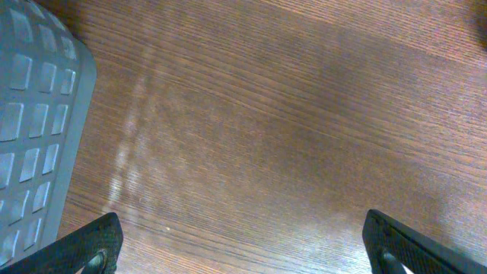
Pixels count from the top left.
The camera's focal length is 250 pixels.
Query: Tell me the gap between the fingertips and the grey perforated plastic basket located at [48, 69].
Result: Around 19.2 cm, I'd say.
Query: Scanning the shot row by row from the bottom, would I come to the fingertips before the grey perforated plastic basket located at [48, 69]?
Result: Yes.
